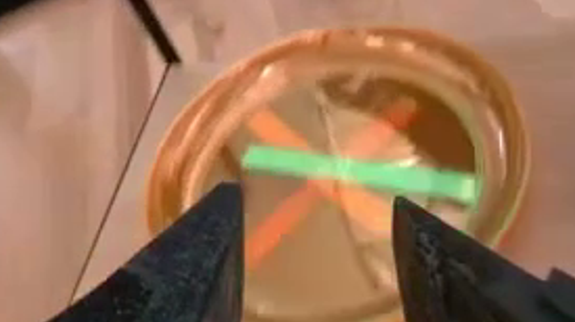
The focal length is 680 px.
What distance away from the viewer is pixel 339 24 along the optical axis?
16.72 inches

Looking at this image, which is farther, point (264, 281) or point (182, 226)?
point (264, 281)

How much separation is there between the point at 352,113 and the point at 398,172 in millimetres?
39

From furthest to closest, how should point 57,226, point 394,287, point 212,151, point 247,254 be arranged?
point 57,226, point 212,151, point 247,254, point 394,287

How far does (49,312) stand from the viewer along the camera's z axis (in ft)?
1.143

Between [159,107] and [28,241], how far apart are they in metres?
0.114

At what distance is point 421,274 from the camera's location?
9.4cm

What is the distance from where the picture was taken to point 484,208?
250 millimetres

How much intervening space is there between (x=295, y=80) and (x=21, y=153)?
217 millimetres

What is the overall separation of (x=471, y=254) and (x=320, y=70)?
242 millimetres

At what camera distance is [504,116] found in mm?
265

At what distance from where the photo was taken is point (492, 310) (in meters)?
0.074

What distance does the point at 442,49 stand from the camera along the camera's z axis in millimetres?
291

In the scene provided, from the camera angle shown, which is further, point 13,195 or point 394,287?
point 13,195

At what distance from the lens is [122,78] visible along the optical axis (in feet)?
1.502

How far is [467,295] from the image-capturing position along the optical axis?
0.080 m

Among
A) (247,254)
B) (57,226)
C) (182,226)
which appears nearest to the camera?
(182,226)

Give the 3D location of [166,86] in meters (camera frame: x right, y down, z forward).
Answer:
(-0.065, -0.040, 0.361)

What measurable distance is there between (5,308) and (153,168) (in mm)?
130

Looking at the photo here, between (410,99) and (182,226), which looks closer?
(182,226)

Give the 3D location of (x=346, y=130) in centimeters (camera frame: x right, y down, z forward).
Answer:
(2.5, -1.4, 29.9)

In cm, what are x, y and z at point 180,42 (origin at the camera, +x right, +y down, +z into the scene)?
(-7.4, -8.2, 46.5)

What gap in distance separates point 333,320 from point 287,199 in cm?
6.6
